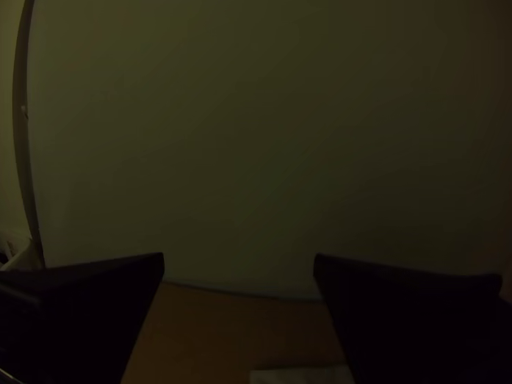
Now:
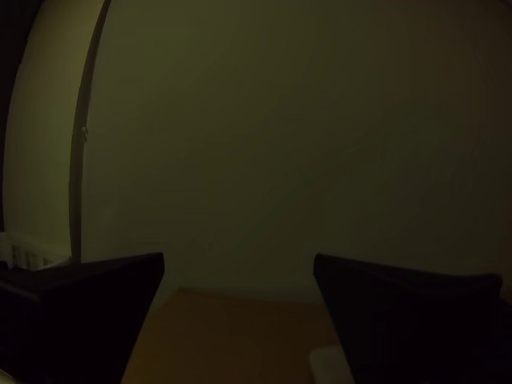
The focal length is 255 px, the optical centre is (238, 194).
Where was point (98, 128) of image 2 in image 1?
[35, 112]
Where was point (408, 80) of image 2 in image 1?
[409, 73]
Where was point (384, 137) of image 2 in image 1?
[365, 140]
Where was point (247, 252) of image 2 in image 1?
[198, 249]
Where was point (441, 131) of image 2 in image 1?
[432, 139]
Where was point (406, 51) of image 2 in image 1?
[415, 36]
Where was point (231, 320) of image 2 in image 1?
[184, 320]
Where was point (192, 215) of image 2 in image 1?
[140, 211]
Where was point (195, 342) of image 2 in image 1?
[151, 350]
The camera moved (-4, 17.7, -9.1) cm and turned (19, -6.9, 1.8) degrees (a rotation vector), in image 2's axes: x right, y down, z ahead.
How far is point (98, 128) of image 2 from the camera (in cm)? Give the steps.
In image 1: (35, 112)
Lens distortion: too large to triangulate
Estimated depth ≈ 66.0 cm
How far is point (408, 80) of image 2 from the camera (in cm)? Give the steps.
In image 1: (409, 73)
Lens distortion: too large to triangulate
Estimated depth ≈ 52.9 cm
